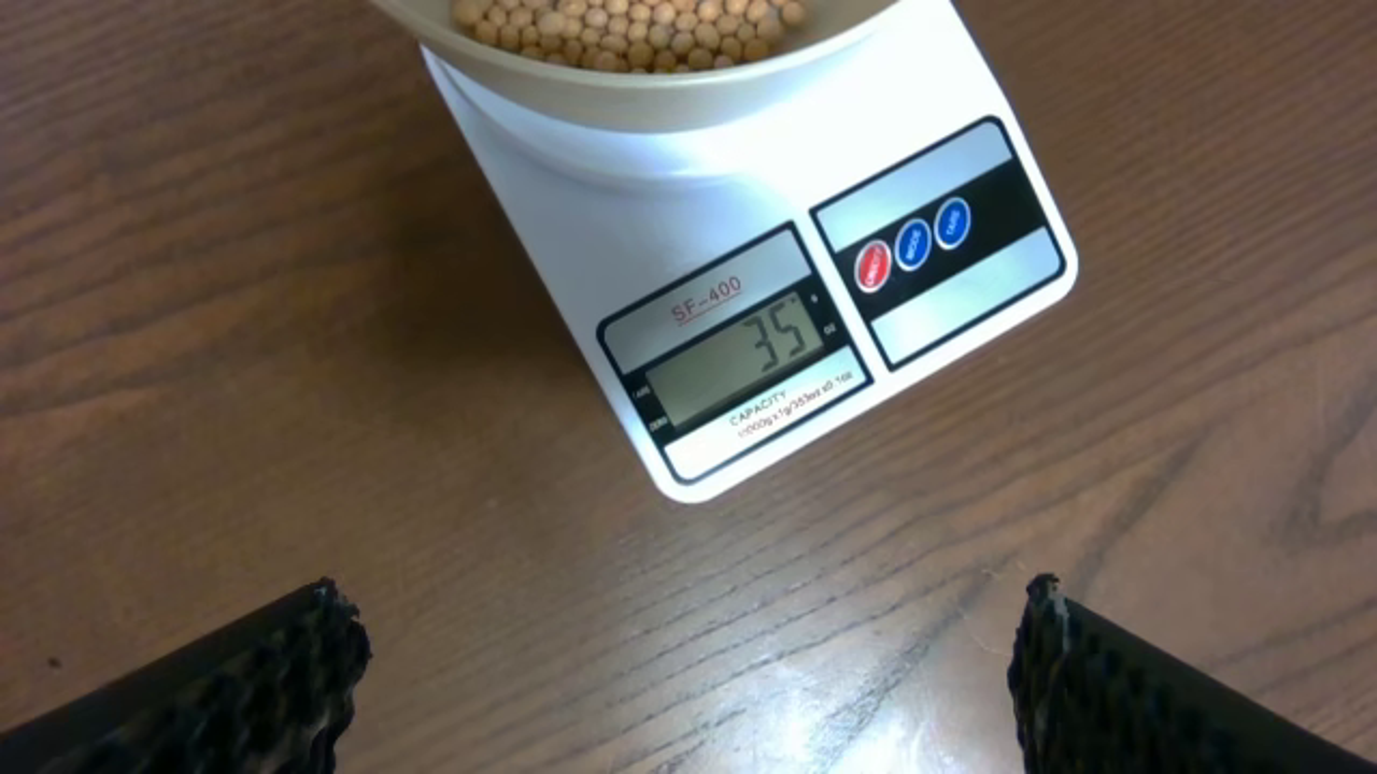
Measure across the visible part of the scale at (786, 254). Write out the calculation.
Actual span ≈ 15.3 cm
Edge pixels: (548, 286), (978, 51)
Apparent span = √((978 - 548)² + (286 - 51)²) = 490 px
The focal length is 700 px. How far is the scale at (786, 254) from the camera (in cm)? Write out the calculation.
Depth = focal length · actual span / apparent span = 700 · 15.3 / 490 = 21.9 cm
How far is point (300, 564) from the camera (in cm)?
21.3
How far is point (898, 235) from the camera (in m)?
0.216
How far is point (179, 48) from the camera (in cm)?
21.1
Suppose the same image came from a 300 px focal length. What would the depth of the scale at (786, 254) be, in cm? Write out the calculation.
Depth = focal length · actual span / apparent span = 300 · 15.3 / 490 = 9.4 cm
